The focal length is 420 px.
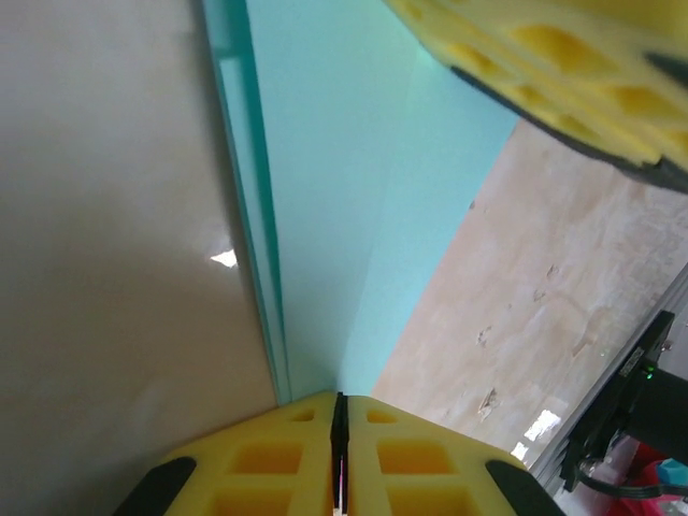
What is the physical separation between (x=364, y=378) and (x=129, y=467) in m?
0.052

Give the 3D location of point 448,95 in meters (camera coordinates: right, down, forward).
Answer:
(0.022, -0.033, 0.084)

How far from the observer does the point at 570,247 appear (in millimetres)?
165

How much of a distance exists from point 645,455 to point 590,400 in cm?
56.2

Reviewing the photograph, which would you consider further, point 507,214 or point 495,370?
point 495,370

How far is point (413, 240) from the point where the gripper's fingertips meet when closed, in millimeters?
42

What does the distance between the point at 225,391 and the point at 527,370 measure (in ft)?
0.492

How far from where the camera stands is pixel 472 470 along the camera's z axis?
6.1cm

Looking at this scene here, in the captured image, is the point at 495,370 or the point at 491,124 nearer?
the point at 491,124

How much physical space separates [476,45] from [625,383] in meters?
0.369

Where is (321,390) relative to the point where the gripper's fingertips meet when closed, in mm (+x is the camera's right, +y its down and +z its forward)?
(-4, -7, -4)

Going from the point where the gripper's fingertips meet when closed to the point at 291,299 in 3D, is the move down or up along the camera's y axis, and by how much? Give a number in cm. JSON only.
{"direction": "up", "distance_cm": 2.8}

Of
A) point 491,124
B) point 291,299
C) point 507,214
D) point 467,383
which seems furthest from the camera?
point 467,383

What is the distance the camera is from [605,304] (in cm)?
23.8

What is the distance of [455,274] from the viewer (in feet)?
0.366

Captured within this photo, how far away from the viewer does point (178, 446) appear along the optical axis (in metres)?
0.070

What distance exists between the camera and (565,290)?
0.180 m

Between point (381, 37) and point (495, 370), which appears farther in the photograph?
point (495, 370)

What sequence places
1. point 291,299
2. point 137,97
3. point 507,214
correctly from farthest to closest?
point 507,214 > point 291,299 > point 137,97

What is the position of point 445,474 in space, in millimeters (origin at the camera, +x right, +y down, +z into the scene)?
(16, 31, 60)

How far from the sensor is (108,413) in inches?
2.34

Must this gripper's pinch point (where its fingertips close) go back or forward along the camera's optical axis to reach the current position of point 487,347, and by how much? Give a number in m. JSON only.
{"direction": "forward", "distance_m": 0.049}

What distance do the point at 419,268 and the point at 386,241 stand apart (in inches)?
0.63

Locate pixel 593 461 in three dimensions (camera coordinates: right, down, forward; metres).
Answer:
(0.203, 0.158, 0.329)

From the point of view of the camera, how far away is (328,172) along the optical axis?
71 mm

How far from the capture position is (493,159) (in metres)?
0.105

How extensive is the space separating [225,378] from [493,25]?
6.4cm
